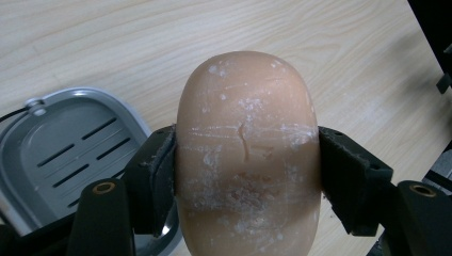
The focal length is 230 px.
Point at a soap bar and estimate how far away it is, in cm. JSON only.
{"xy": [246, 162], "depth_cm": 8.0}
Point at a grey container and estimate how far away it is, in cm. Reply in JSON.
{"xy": [70, 143], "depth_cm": 18.3}
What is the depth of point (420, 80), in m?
0.38
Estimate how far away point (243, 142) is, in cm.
8.1
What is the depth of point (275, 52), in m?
0.28
